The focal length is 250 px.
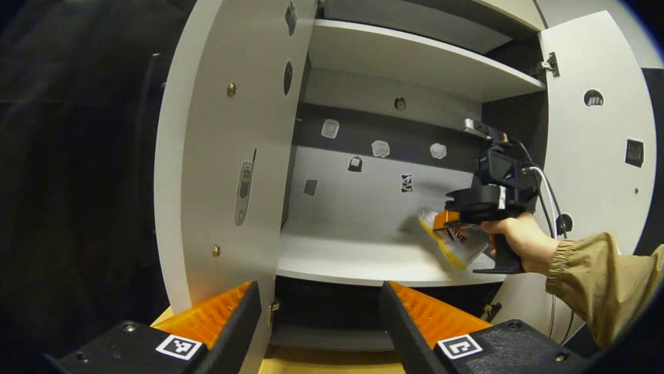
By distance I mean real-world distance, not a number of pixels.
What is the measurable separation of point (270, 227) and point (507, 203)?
30.9 cm

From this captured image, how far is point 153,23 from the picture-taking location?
1.370 feet

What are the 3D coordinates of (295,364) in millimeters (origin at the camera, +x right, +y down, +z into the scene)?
(-75, 456, 419)

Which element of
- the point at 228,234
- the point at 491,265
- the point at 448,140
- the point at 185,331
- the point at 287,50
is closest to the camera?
the point at 185,331

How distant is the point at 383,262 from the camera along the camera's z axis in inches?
17.13

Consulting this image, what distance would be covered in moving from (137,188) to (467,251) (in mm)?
865

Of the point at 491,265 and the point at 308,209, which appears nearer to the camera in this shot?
the point at 491,265

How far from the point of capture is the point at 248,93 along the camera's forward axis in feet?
0.44

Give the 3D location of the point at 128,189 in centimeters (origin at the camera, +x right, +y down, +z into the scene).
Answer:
(-59.3, 1.7, 54.4)

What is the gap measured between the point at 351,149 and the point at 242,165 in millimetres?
502

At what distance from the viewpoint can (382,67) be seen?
1.668ft

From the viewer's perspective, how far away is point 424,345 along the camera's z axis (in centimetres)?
7.6

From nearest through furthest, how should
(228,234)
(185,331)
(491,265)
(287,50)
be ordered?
(185,331)
(228,234)
(287,50)
(491,265)

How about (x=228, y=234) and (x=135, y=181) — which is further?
(x=135, y=181)

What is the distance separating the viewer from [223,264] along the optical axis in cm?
13.6

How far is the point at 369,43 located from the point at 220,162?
1.368 ft

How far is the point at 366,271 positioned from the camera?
392 mm

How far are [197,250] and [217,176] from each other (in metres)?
0.04

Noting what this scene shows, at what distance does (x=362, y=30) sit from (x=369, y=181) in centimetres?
42.0

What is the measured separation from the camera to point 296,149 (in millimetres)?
633

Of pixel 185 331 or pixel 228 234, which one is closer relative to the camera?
pixel 185 331

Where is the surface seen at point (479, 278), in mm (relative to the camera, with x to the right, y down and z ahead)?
(281, 198, 380)

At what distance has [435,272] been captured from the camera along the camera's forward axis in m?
0.41
